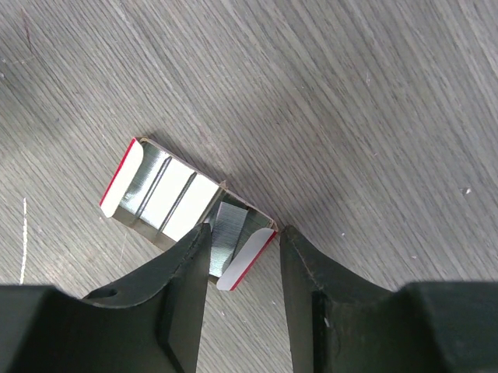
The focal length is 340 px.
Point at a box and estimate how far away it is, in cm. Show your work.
Position in the image: (161, 197)
Endpoints: (117, 168), (256, 258)
Apparent size = sqrt((256 - 117)**2 + (258 - 168)**2) = 166 px
Physical size ~ 7.5 cm
Distance = focal length * physical size / apparent size = 340 * 7.5 / 166 = 15.4 cm
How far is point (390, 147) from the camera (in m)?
0.135
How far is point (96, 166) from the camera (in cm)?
15.6
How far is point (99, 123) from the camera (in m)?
0.149
